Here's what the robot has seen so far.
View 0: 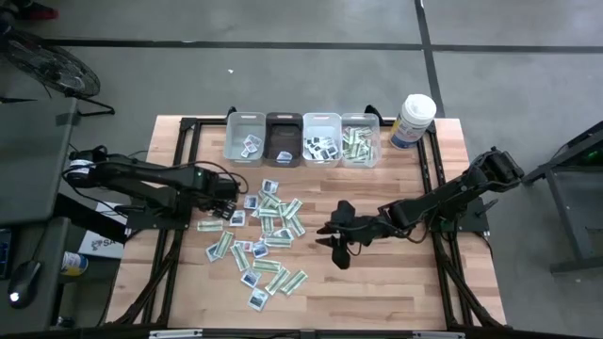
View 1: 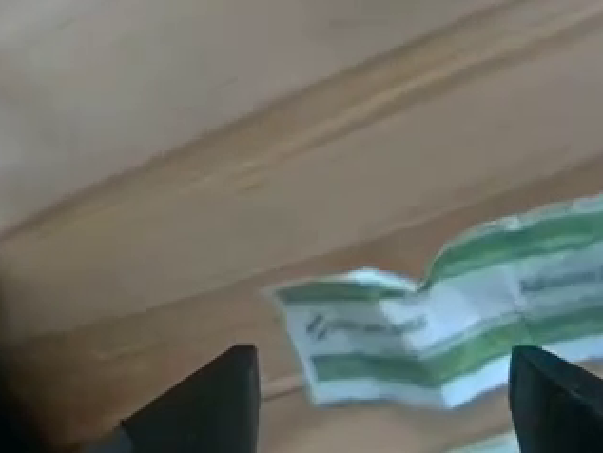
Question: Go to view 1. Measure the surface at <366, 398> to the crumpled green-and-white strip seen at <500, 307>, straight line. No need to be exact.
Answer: Approximately 35 millimetres.

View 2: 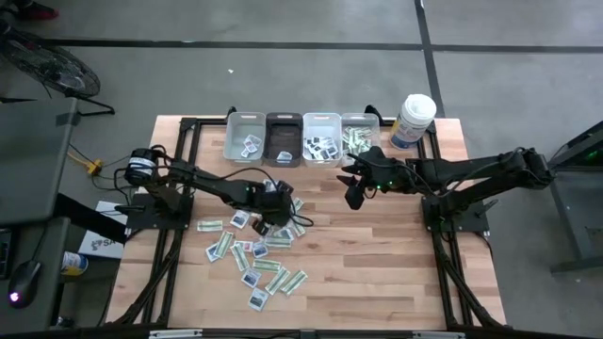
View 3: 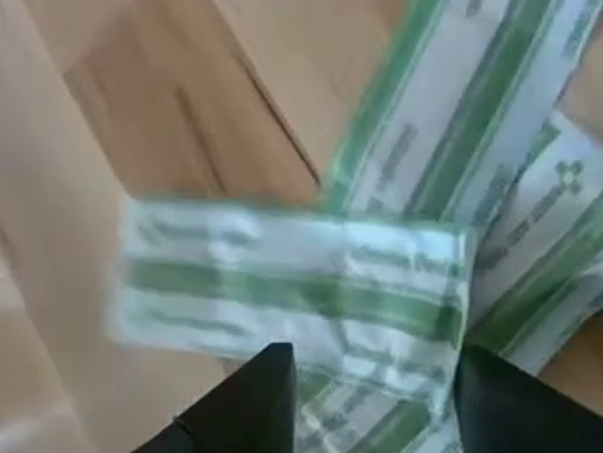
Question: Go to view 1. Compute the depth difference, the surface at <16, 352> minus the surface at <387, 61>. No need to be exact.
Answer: The surface at <16, 352> is farther by 29 millimetres.

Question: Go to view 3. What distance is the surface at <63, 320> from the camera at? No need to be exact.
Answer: About 158 millimetres from the camera.

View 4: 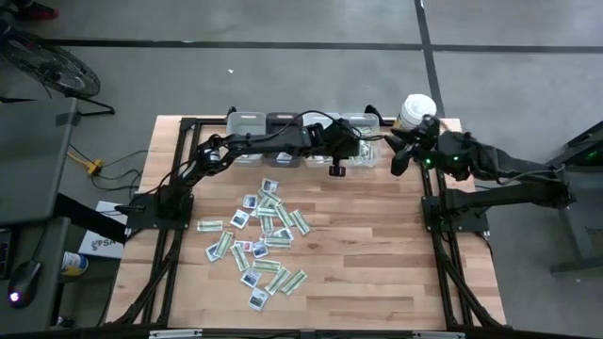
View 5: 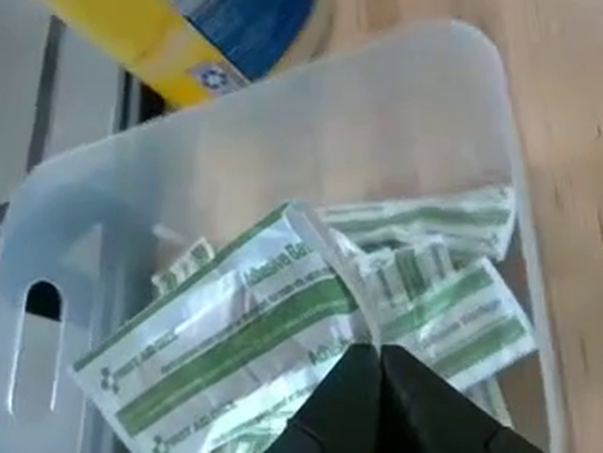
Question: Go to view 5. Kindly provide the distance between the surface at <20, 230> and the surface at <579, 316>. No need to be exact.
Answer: I get 213 millimetres.

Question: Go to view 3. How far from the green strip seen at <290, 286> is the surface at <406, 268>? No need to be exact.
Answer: About 26 millimetres, straight-line.

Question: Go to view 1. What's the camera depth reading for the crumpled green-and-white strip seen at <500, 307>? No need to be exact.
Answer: Estimated at 120 millimetres.

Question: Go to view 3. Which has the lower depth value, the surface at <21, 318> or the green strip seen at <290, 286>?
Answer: The green strip seen at <290, 286> is closer to the camera.

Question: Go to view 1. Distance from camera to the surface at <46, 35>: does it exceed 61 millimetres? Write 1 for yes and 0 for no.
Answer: 1

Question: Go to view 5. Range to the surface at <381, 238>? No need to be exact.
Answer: Somewhere near 231 millimetres.

